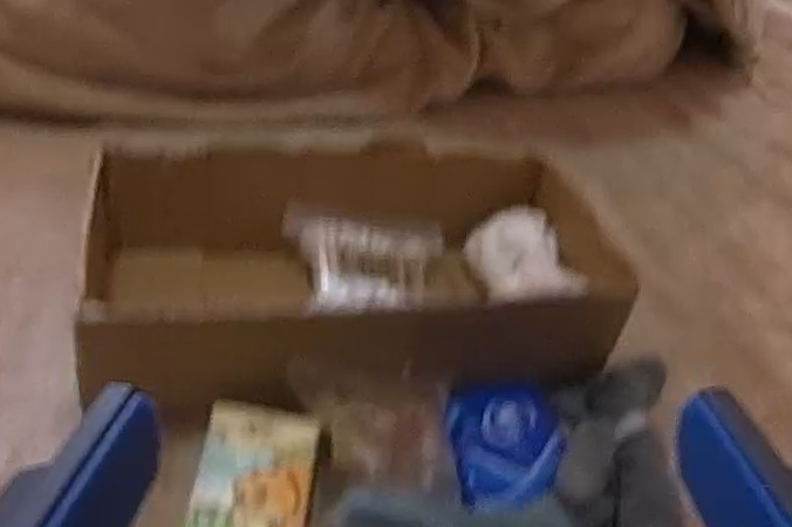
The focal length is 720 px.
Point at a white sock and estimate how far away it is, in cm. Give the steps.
Pixel: (523, 253)
Edges: (482, 284), (557, 241)
Size in the image = sqrt((557 - 482)**2 + (284 - 241)**2) = 86 px
Actual size ~ 4.9 cm
Distance from the camera = focal length * actual size / size in the image = 720 * 4.9 / 86 = 41.0 cm
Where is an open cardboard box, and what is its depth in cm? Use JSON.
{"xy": [353, 347], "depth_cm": 29.1}
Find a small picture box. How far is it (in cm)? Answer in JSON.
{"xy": [253, 487], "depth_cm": 25.9}
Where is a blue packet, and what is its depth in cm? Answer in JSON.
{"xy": [499, 440], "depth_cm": 30.6}
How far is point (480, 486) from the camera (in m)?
0.287
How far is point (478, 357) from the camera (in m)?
0.317
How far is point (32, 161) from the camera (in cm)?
44.3
